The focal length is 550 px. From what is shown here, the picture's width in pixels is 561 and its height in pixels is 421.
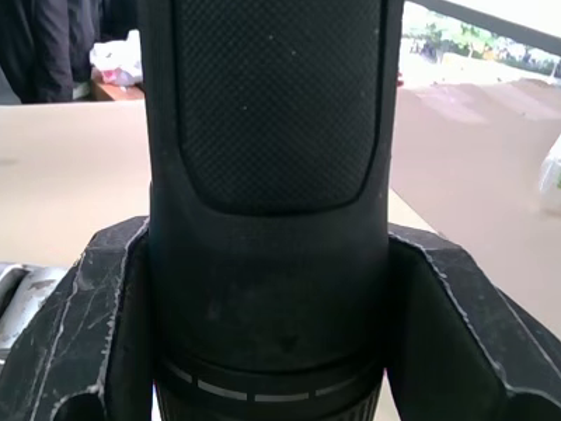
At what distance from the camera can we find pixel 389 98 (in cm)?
6.9

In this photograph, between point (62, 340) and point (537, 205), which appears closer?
point (62, 340)

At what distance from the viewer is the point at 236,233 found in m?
0.068

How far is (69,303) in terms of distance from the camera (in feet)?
0.219

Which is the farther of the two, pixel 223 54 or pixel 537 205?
pixel 537 205

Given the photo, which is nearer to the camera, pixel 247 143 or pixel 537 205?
pixel 247 143

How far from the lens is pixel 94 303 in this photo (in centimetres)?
6.7

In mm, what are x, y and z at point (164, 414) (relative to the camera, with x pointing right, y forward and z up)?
(-19, 91, -33)

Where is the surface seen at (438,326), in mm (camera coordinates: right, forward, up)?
(19, 72, -14)

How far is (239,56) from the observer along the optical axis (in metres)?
0.060

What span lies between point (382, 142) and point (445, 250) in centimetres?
2.0

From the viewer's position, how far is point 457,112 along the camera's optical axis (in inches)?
28.48

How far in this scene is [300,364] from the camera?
77 millimetres

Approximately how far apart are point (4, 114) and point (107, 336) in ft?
1.894

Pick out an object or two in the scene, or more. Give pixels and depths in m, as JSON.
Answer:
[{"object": "upright electric screwdriver", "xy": [268, 94], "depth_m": 0.061}]

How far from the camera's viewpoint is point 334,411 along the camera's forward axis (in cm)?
8.1

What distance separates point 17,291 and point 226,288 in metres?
0.203

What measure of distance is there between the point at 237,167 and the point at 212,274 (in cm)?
1.5
